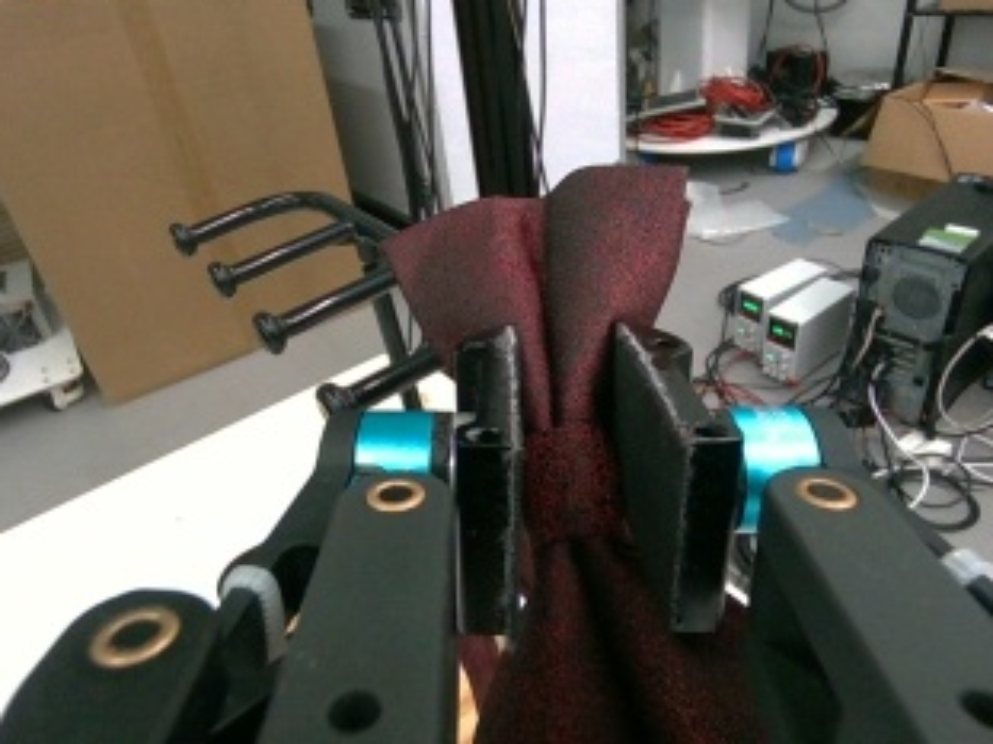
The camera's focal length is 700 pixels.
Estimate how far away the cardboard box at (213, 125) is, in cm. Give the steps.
True size ≈ 75.5 cm
Opposite edges: (7, 207), (325, 81)
Size in pixels = √((325 - 7)² + (207 - 81)²) = 342 px
Distance = focal length · true size / size in pixels = 700 · 75.5 / 342 = 154.5 cm
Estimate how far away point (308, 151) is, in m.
1.761
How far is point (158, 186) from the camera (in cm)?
159.4
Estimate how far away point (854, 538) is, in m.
0.062
